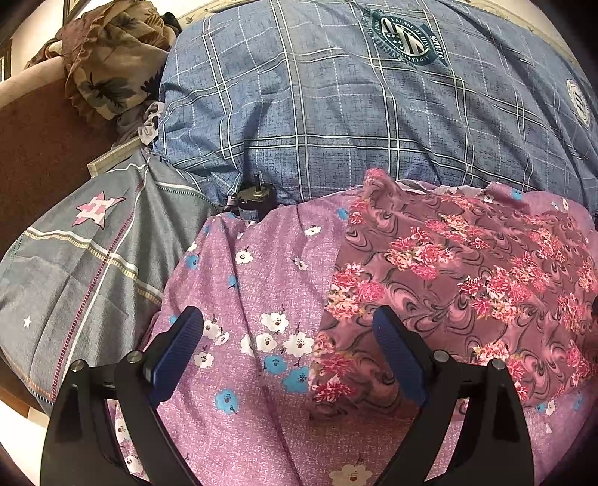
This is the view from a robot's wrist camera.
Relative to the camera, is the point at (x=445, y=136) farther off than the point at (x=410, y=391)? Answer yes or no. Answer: Yes
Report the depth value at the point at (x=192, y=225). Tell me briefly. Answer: 321 mm.
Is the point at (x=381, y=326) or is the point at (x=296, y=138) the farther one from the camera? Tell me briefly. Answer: I think the point at (x=296, y=138).
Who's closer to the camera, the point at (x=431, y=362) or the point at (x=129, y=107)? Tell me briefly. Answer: That would be the point at (x=431, y=362).
